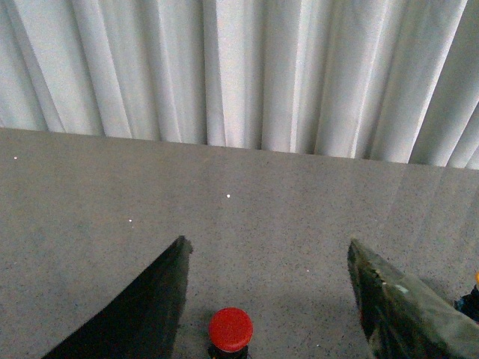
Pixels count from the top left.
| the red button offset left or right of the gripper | Left: 17 mm. |
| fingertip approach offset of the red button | 80 mm. |
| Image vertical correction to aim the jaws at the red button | Down. |
